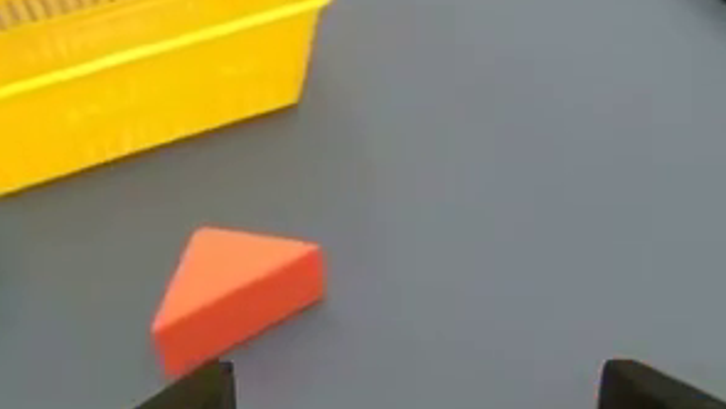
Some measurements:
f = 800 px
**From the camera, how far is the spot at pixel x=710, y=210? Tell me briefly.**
Looking through the camera, the spot at pixel x=710, y=210 is about 11.6 inches away.

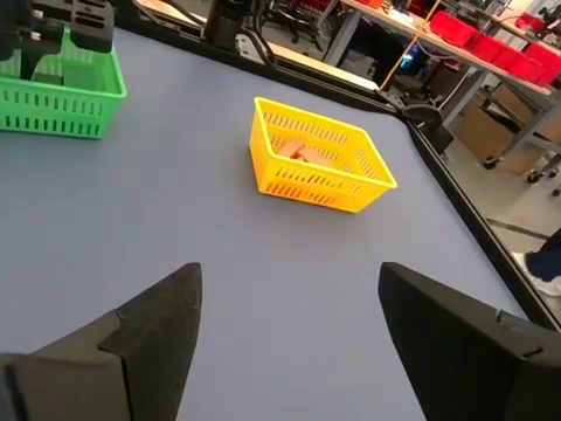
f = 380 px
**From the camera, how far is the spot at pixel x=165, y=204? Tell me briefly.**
Looking through the camera, the spot at pixel x=165, y=204 is about 12.7 inches away.

